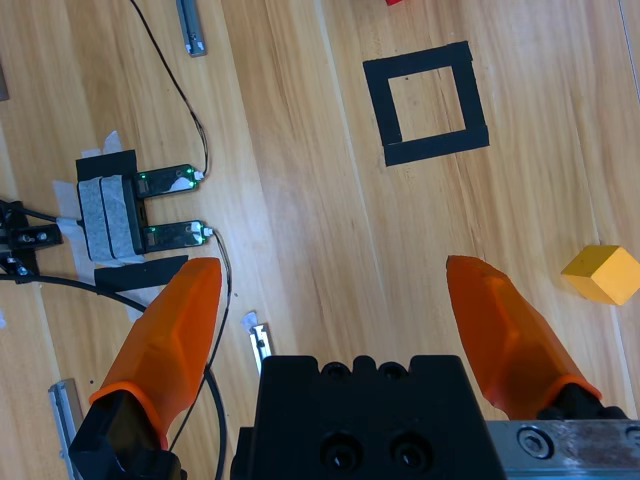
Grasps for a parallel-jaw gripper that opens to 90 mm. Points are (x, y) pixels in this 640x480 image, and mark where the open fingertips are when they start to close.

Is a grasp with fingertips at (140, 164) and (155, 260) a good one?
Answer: Yes

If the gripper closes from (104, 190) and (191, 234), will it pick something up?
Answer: No

